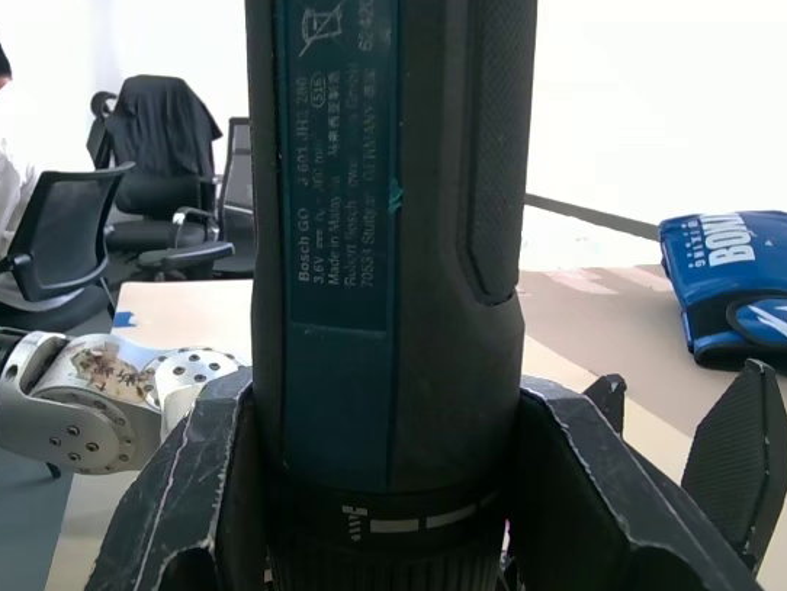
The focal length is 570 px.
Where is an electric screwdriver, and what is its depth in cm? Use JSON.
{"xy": [392, 83], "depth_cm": 5.9}
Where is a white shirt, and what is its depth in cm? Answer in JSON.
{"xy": [6, 153], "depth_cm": 137.4}
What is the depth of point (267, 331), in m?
0.07
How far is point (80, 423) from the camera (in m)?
0.26
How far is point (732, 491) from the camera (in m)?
0.16
